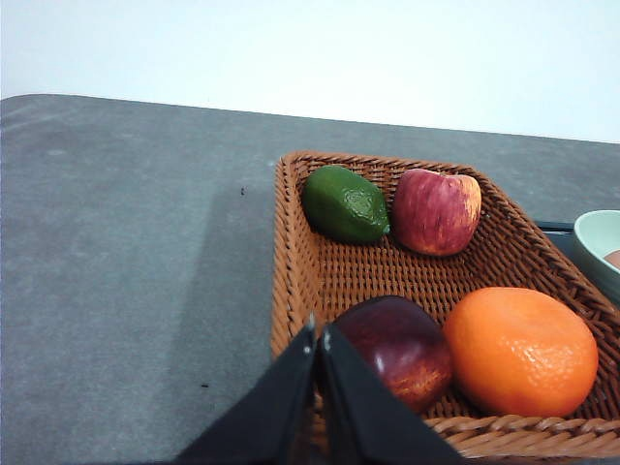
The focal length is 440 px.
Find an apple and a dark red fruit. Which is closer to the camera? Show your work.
Apple: at (435, 209), depth ~ 33.8 cm
Dark red fruit: at (398, 349), depth ~ 20.2 cm
Compare the depths: 20.2 < 33.8
Closer: dark red fruit
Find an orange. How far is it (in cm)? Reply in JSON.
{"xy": [521, 351], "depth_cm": 21.3}
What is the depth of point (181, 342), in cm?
27.9
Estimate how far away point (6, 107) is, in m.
0.600
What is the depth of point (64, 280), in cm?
31.5
